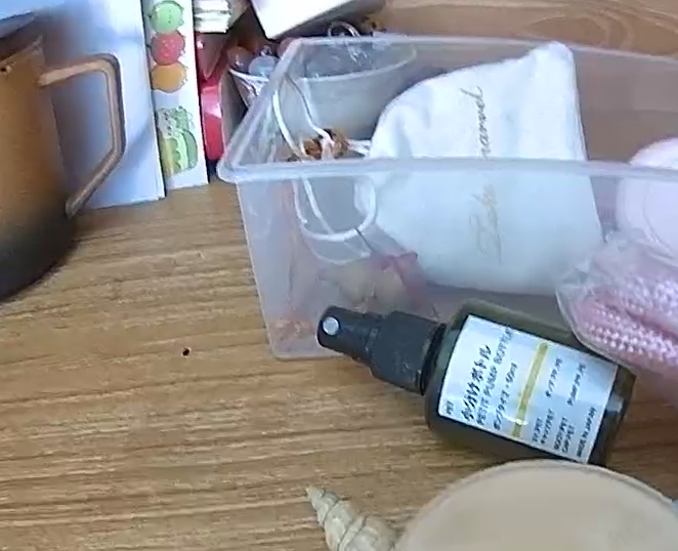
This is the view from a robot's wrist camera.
* **dark spray bottle visible:** yes
* **the spot at <660, 133> depth (centimeters):** 31.3
* **the spot at <448, 239> camera range (centimeters):** 18.5
* **the shell distance from lens (centimeters):** 14.2
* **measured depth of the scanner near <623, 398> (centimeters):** scanner not found
